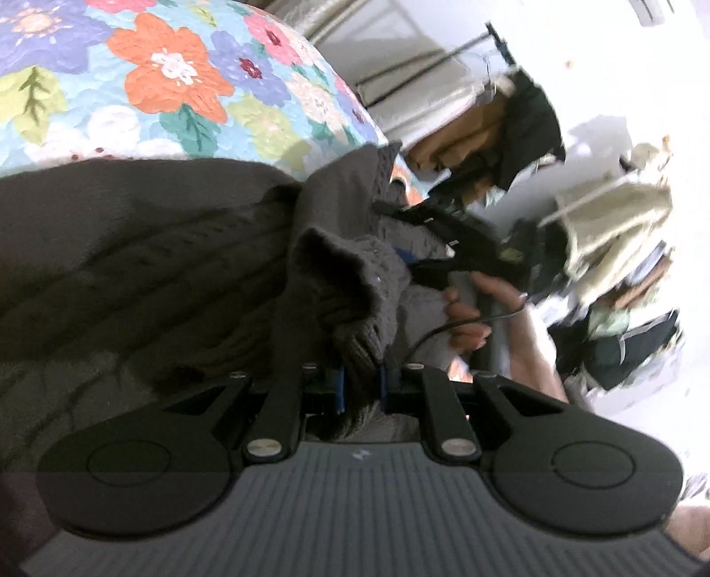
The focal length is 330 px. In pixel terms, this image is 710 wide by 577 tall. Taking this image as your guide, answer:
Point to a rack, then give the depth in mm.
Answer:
(430, 68), 1128 mm

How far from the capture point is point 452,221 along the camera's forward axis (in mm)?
328

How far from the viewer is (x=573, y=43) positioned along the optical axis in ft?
3.36

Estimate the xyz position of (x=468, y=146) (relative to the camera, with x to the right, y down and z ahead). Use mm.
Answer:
(414, -528, 1120)

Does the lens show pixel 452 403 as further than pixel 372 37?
No

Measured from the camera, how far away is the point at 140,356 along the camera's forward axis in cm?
14.1

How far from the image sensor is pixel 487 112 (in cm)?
104.1

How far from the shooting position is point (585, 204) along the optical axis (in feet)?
4.58

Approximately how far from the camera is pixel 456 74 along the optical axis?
1.05 m

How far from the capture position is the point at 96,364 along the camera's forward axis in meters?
0.12

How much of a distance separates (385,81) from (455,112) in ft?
1.33

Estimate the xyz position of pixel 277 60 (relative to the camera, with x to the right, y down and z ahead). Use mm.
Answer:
(-154, -439, 523)

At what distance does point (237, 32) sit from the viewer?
43.2 cm

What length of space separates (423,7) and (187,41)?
4.058ft

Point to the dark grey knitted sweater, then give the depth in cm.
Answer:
(147, 266), 15.9 cm

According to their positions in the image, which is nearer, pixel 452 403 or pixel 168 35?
pixel 452 403

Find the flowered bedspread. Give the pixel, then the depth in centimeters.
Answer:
[155, 76], 23.8 centimeters

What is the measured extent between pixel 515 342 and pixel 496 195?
41.00 inches

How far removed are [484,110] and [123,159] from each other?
1.20m

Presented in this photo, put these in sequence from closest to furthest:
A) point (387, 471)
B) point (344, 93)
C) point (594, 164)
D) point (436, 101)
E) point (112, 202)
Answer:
1. point (387, 471)
2. point (112, 202)
3. point (344, 93)
4. point (436, 101)
5. point (594, 164)
